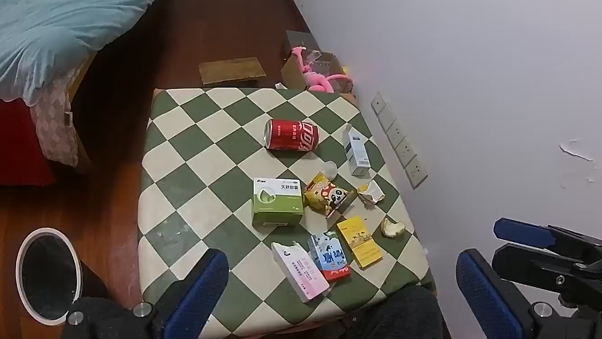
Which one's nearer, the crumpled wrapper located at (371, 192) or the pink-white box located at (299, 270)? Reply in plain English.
That's the pink-white box.
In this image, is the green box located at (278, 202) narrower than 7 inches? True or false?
true
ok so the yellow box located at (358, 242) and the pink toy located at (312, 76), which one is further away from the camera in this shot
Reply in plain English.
the pink toy
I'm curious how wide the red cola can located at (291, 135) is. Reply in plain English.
Just about 2.6 inches.
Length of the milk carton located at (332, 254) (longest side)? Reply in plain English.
3.4 inches, roughly.
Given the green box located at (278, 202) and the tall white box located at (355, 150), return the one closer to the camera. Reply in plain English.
That would be the green box.
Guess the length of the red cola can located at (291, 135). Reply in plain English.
4.6 inches end to end.
